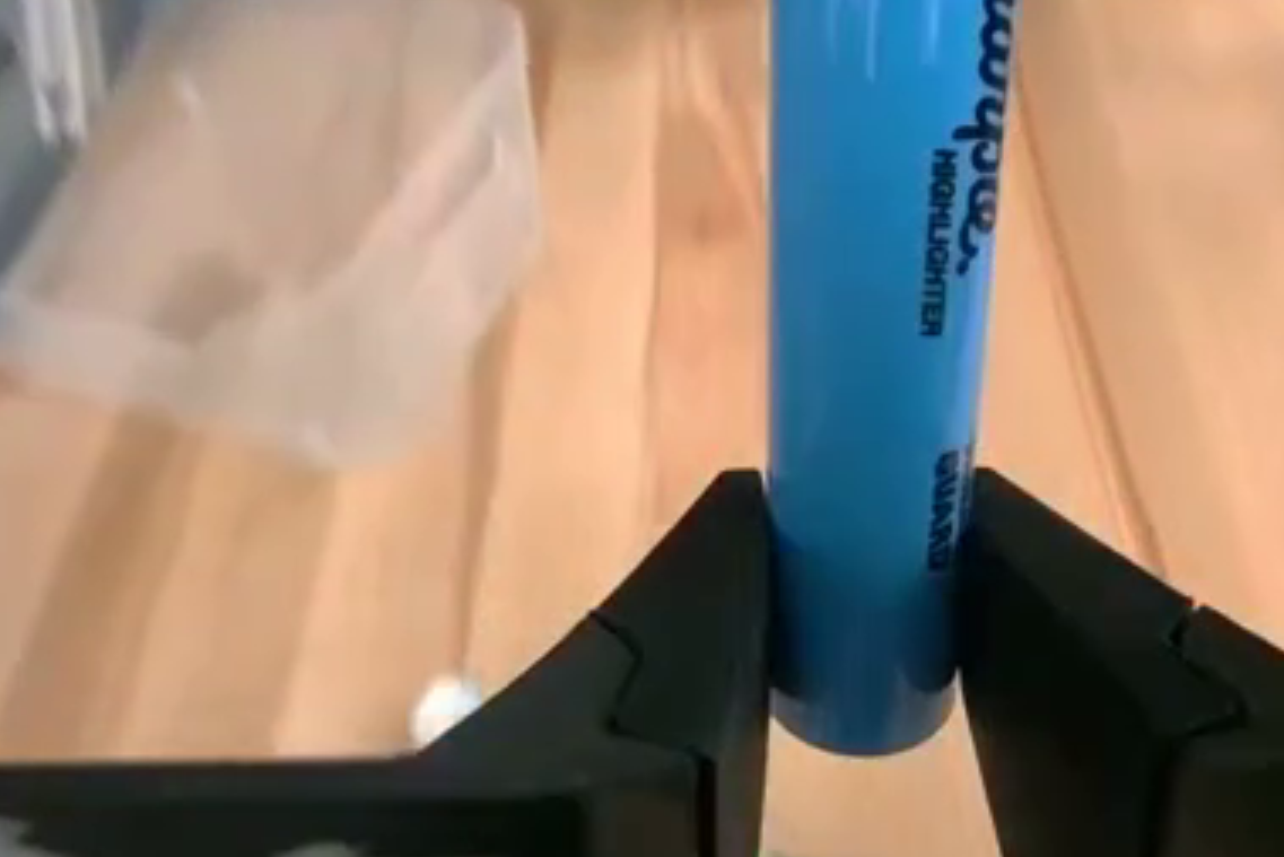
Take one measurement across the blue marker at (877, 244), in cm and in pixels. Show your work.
Actual size ≈ 1.7 cm
Edge pixels: (771, 240), (994, 249)
Size in pixels = √((994 - 771)² + (249 - 240)²) = 223 px
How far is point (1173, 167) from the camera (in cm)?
40.1
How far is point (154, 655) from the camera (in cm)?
29.8
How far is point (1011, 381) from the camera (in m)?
0.343
